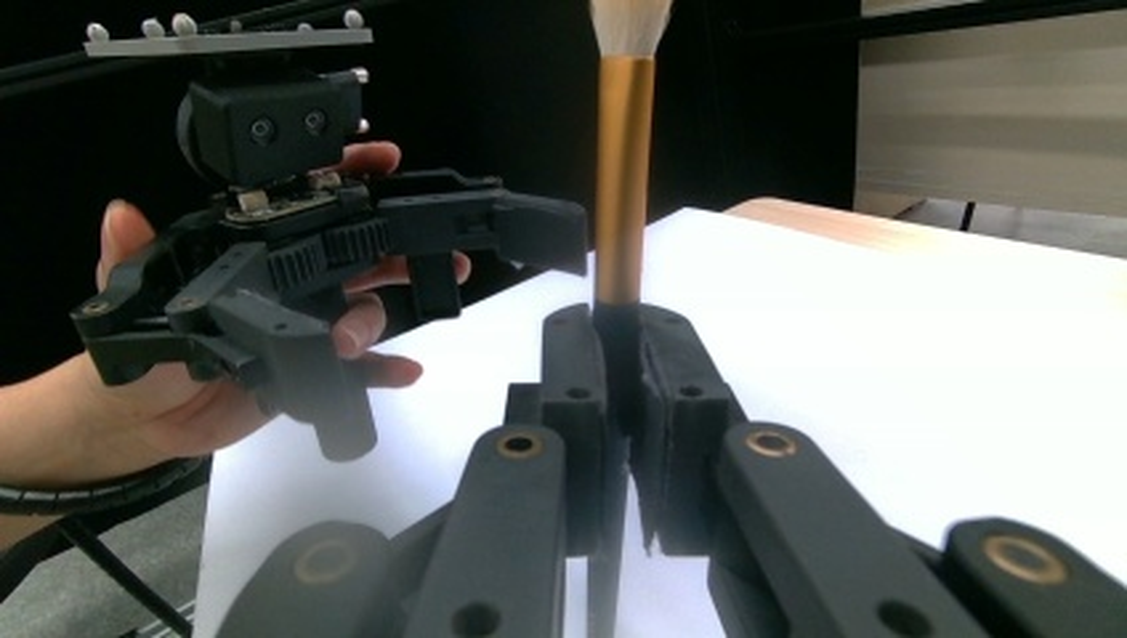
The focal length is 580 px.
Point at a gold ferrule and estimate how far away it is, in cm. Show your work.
Location: (623, 73)
Edge pixels: (620, 302), (627, 57)
Size in the image = √((627 − 620)² + (302 − 57)²) = 245 px
Real size ≈ 3.2 cm
Distance = focal length × real size ÷ size in the image = 580 × 3.2 ÷ 245 = 7.6 cm
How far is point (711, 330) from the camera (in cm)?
40.6
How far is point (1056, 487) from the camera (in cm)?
23.5
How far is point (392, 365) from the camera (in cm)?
24.0
